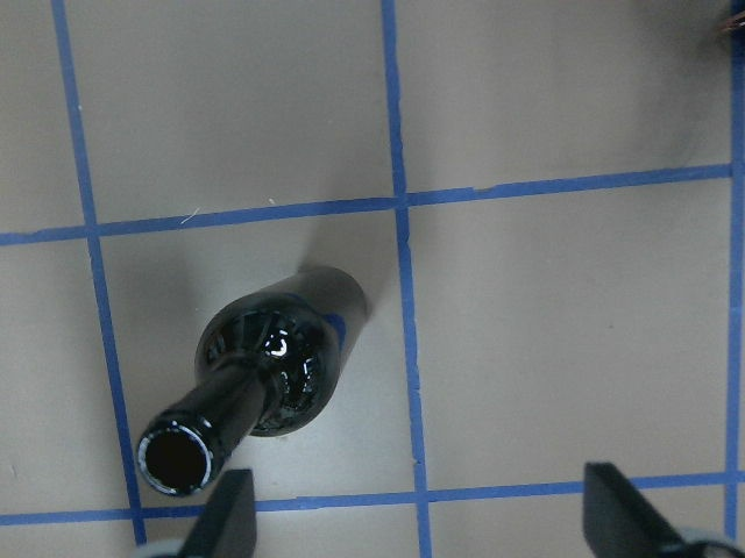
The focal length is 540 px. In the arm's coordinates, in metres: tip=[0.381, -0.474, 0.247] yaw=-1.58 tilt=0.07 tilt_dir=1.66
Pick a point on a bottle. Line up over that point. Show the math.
Bottle: at (274, 372)
Spot straight below the gripper: (413, 321)
Error right in the image ≈ -0.058 m
Error up in the image ≈ 0.015 m (measured parallel to the ground, though from here the point appears below the landing spot)
Image right, in the arm's axes = (cos(yaw), sin(yaw)) = (cos(-1.58), sin(-1.58)) = (-0.009, -1.000)
Image up, in the arm's axes = (-sin(yaw), cos(yaw)) = (1.000, -0.009)
Move = error right · image right + error up · image up = -0.058 · (-0.009, -1.000) + 0.015 · (1.000, -0.009) = (0.016, 0.058) m
New position = tip + move = (0.381, -0.474) + (0.016, 0.058) = (0.397, -0.416) m
Length of the move = √(0.016² + 0.058²) = 0.060 m
Lined up before moving (within 0.02 m)? 0.060 ≥ 0.02, so no
